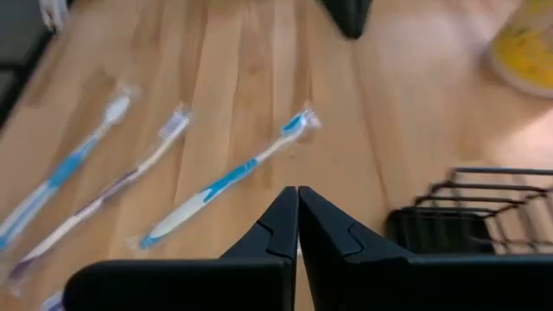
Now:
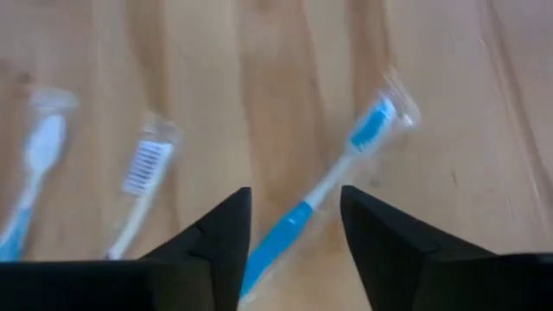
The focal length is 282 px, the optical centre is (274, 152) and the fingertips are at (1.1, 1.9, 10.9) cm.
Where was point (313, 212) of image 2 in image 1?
[258, 164]
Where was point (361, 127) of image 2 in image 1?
[290, 122]
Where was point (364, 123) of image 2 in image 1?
[292, 120]
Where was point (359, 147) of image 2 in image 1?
[287, 131]
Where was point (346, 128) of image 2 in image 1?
[283, 124]
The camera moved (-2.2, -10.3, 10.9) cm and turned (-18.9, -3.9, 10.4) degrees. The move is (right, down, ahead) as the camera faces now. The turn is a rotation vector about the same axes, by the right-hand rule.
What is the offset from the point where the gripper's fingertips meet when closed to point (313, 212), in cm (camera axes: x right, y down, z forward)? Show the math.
In image 1: (258, 164)
Lens distortion: small
With the camera's turn undone = (258, 164) rotated by (18.9, 3.9, -10.4) degrees = (271, 70)
Parallax in y = 70 - 212 = -142 px
Pixels from centre = 70 - 152 = -82 px
Depth = (focal length * move down - pixels from centre * move ahead) / parallax = (282 * (-10.3) - (-82) * 10.9) / (-142) = (-2904.6 - (-893.8)) / (-142) = -2010.8 / (-142) = 14.2 cm
Right of the camera = (x - centre x) * depth / focal length = (313 - 274) * 14.2 / 282 = 2.0 cm
Down from the camera = (y - centre y) * depth / focal length = (212 - 152) * 14.2 / 282 = 3.0 cm
Offset = (right, down, depth) - fingertips = (2.0, 3.0, 14.2) - (1.1, 1.9, 10.9) = (0.9, 1.1, 3.3) cm
If I closed now, would that point be between the fingertips? no
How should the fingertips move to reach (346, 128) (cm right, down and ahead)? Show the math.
In image 1: (283, 124)
Lens distortion: small
With the camera's turn undone = (283, 124) rotated by (18.9, 3.9, -10.4) degrees = (289, 20)
Parallax in y = 20 - 128 = -108 px
Pixels from centre = 20 - 152 = -132 px
Depth = (focal length * move down - pixels from centre * move ahead) / parallax = (282 * (-10.3) - (-132) * 10.9) / (-108) = (-2904.6 - (-1438.8)) / (-108) = -1465.8 / (-108) = 13.6 cm
Right of the camera = (x - centre x) * depth / focal length = (346 - 274) * 13.6 / 282 = 3.5 cm
Down from the camera = (y - centre y) * depth / focal length = (128 - 152) * 13.6 / 282 = -1.2 cm
Offset = (right, down, depth) - fingertips = (3.5, -1.2, 13.6) - (1.1, 1.9, 10.9) = (2.4, -3.1, 2.7) cm
If I closed now, would that point be between the fingertips? no
